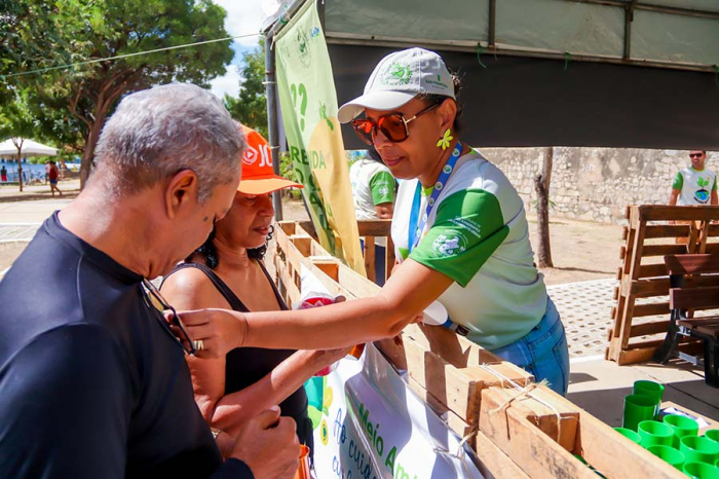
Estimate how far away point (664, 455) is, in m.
1.729
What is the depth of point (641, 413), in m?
2.322
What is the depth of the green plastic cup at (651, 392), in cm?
254.3
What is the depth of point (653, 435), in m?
1.910
